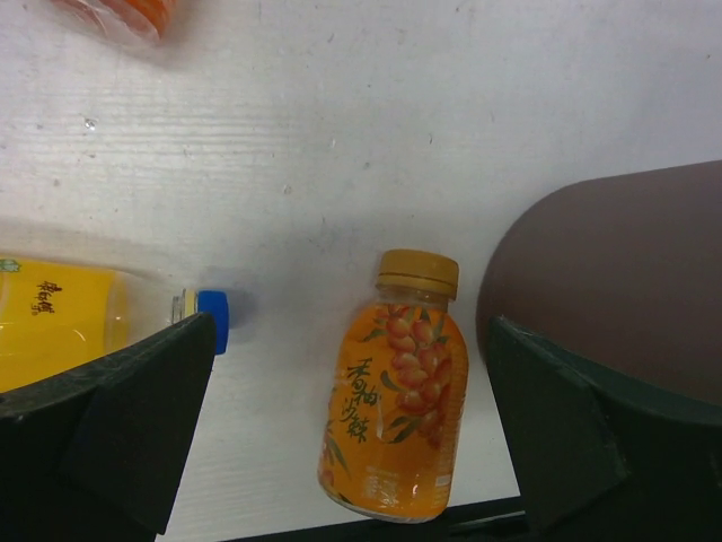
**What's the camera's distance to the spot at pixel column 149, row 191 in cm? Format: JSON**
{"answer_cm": 21.0}

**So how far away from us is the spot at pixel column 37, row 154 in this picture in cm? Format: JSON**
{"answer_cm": 19.7}

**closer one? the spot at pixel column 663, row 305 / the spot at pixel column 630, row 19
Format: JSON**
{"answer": "spot at pixel column 663, row 305"}

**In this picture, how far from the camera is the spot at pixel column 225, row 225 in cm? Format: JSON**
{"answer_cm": 22.0}

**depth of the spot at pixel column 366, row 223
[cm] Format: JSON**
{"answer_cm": 23.6}

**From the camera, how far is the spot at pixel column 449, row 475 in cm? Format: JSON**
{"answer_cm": 19.5}

